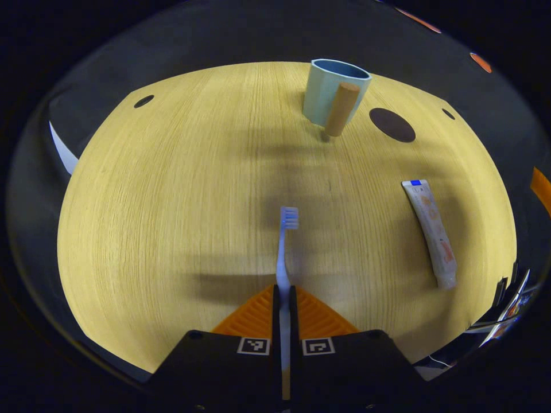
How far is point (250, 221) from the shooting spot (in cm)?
17.5

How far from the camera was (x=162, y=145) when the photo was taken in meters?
0.21

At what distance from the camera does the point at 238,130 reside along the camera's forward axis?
21.0 centimetres

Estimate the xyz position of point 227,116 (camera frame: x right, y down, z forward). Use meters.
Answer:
(-0.068, -0.141, 0.221)

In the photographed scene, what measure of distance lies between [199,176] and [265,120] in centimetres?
11.7

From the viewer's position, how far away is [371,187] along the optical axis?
18.1 centimetres

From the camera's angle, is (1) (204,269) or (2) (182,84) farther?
(2) (182,84)

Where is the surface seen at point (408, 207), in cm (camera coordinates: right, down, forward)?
(15.4, 0.0, 17.2)

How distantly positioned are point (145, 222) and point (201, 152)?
11.9 cm

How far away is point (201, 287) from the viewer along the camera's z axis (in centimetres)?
15.5

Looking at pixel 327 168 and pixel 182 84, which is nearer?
pixel 327 168

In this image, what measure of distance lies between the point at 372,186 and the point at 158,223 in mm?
245

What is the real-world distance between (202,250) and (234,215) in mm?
52

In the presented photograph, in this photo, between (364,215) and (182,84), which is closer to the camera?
(364,215)

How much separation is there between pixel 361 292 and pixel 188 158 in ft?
0.84

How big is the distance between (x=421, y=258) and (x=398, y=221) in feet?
0.20

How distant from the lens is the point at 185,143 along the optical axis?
8.30 inches

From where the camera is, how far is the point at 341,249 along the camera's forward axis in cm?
16.3

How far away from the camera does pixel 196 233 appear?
6.84 inches

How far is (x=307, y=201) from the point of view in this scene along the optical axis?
7.01 inches

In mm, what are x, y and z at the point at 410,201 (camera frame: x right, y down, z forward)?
(157, -7, 174)
